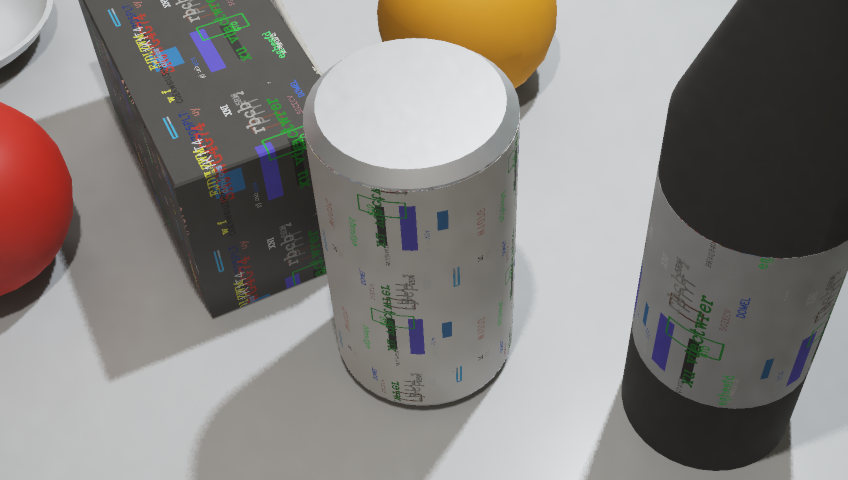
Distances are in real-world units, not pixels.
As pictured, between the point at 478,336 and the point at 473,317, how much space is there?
0.49 inches

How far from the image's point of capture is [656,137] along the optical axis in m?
0.502

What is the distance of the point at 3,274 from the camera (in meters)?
0.424

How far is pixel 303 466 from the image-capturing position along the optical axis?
0.402 meters

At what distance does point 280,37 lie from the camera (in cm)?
43.8

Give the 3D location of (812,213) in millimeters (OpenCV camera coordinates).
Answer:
(100, -7, 294)

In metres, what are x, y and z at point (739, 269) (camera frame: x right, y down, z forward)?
(0.087, 0.008, 0.314)

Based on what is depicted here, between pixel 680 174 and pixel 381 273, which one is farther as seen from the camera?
pixel 381 273

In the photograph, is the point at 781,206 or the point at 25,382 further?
the point at 25,382

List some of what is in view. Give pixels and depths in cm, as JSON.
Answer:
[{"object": "box", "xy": [218, 135], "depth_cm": 40.4}]

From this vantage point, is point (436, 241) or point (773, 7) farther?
point (436, 241)

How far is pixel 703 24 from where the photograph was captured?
551 millimetres

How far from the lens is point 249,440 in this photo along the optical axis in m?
0.410

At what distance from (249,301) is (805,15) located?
0.253 m

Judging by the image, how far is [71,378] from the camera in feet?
1.411

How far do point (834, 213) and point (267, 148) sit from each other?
193 mm

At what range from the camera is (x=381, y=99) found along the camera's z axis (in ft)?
1.129

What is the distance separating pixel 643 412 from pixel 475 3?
18.1 centimetres
